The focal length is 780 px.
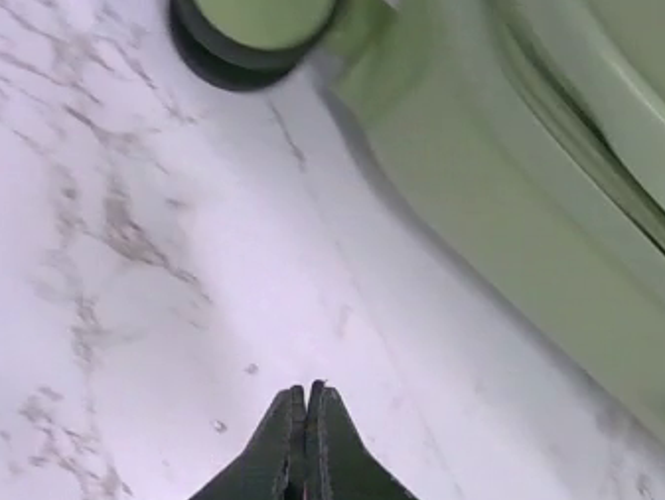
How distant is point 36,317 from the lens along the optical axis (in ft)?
0.784

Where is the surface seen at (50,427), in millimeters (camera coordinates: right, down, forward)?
(-87, 55, 232)

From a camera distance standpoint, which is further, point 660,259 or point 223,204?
point 223,204

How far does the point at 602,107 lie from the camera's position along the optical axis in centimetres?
19.0

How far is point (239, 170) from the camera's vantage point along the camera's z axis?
0.930 feet

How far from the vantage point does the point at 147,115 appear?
0.274m

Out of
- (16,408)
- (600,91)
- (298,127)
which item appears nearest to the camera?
(600,91)

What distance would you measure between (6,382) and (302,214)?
11.9 cm

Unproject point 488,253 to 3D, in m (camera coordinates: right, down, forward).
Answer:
(0.053, 0.002, 0.267)

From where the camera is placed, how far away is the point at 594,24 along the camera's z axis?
7.16 inches

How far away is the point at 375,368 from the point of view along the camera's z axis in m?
0.286

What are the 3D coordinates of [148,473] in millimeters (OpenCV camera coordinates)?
(-59, 71, 241)

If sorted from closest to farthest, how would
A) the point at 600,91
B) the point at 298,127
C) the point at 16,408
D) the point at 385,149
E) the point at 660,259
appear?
the point at 600,91 < the point at 660,259 < the point at 16,408 < the point at 385,149 < the point at 298,127

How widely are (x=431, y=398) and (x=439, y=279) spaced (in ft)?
0.156

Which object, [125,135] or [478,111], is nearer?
[478,111]

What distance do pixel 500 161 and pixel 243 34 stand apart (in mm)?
87

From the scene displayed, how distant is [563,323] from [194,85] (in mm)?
156

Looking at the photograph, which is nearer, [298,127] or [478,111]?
[478,111]

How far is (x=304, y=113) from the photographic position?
30.2 centimetres

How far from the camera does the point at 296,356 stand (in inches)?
10.76

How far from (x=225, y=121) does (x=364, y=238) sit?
0.067 metres

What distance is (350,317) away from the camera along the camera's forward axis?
11.29 inches

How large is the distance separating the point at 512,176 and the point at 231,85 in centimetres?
11.2
